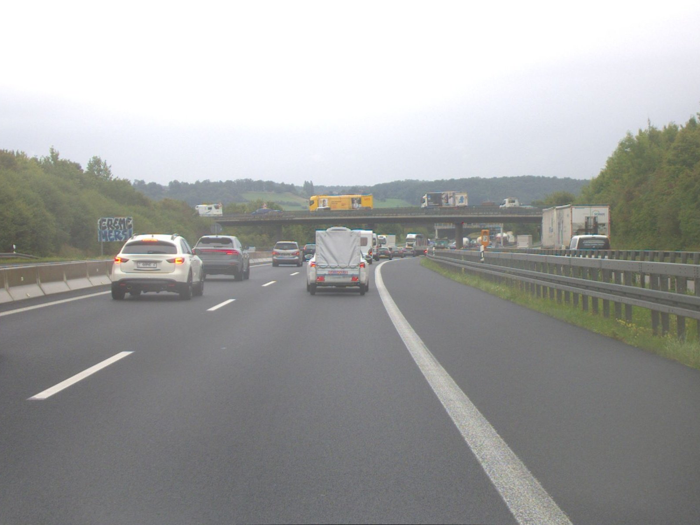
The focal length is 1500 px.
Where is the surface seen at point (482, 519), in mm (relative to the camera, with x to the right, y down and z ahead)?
(729, 1404, 8246)

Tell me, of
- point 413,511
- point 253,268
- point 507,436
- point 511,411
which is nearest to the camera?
point 413,511

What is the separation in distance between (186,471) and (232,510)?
5.01ft

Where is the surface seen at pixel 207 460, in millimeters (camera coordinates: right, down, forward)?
(-994, 1372, 10473)

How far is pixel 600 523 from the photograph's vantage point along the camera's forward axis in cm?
811

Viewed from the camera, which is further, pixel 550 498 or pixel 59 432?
pixel 59 432

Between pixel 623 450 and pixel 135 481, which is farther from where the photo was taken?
pixel 623 450

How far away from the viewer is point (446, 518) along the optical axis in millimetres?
8220

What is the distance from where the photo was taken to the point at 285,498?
8.91 metres

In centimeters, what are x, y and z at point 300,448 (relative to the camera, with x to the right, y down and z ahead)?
(-37, 137, 1114)

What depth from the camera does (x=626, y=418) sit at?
42.6 ft

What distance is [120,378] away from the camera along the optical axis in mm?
16544

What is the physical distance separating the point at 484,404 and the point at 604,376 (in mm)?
3263

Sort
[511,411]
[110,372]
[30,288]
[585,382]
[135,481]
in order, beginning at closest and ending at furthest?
[135,481] < [511,411] < [585,382] < [110,372] < [30,288]

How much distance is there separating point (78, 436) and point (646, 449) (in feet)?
14.3

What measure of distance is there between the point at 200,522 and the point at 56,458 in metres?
2.59

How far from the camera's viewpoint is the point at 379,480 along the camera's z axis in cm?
960

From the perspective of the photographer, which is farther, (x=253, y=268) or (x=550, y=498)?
(x=253, y=268)

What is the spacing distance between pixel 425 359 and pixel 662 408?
227 inches

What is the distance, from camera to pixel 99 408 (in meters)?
13.4

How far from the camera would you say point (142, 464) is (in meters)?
10.3

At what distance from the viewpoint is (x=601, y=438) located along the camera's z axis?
11.7 meters

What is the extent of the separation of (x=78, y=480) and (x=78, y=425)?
286 cm
